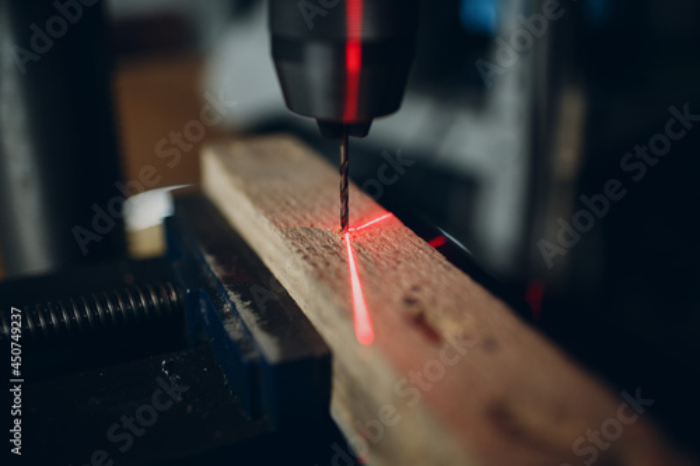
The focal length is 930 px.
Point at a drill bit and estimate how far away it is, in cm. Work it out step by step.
Pixel: (345, 184)
Endpoints: (343, 235), (345, 129)
Span in pixels = √((345 - 343)² + (235 - 129)²) = 106 px
Actual span ≈ 3.8 cm
Depth = focal length · actual span / span in pixels = 930 · 3.8 / 106 = 33.3 cm
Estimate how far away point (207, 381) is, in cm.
32.0
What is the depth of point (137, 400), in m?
0.309
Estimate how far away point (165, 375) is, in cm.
32.1
